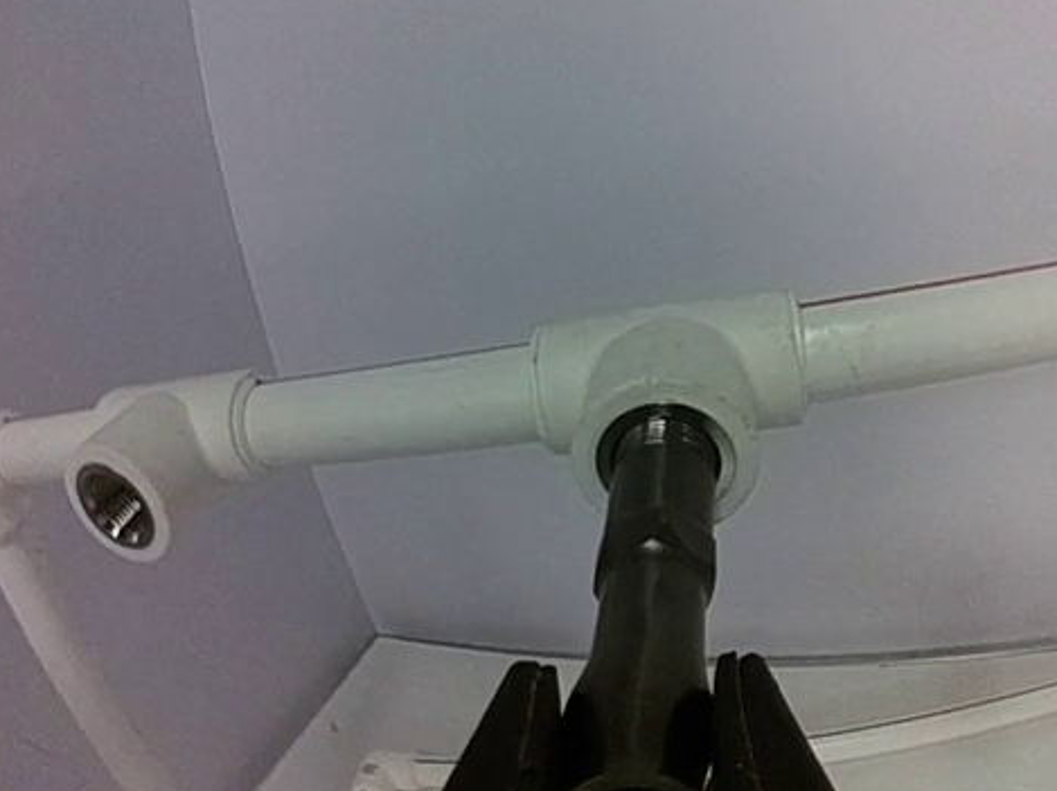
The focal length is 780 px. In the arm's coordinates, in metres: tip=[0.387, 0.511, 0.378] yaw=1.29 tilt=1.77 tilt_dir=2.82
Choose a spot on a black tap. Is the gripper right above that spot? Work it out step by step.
Black tap: pixel (656, 569)
Spot straight below the gripper: (641, 693)
Offset right in the image ≈ 0.004 m
Offset up in the image ≈ 0.017 m
Image right, in the arm's axes = (cos(yaw), sin(yaw)) = (cos(1.29), sin(1.29)) = (0.277, 0.961)
Image up, in the arm's axes = (-sin(yaw), cos(yaw)) = (-0.961, 0.277)
Move = offset right × image right + offset up × image up = 0.004 × (0.277, 0.961) + 0.017 × (-0.961, 0.277) = (-0.015, 0.009) m
Goal = tip + move = (0.387, 0.511) + (-0.015, 0.009) = (0.372, 0.520) m
Distance to move = √((-0.015)² + 0.009²) = 0.017 m
Lined up (within 0.02 m)? 0.017 < 0.02, so yes
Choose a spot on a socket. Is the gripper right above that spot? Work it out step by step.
Socket: pixel (668, 411)
Spot straight below the gripper: (641, 693)
Offset right in the image ≈ 0.008 m
Offset up in the image ≈ 0.065 m
Image right, in the arm's axes = (cos(yaw), sin(yaw)) = (cos(1.29), sin(1.29)) = (0.277, 0.961)
Image up, in the arm's axes = (-sin(yaw), cos(yaw)) = (-0.961, 0.277)
Move = offset right × image right + offset up × image up = 0.008 × (0.277, 0.961) + 0.065 × (-0.961, 0.277) = (-0.060, 0.026) m
Goal = tip + move = (0.387, 0.511) + (-0.060, 0.026) = (0.327, 0.537) m
Distance to move = √((-0.060)² + 0.026²) = 0.065 m
Lined up (within 0.02 m)? 0.065 ≥ 0.02, so no
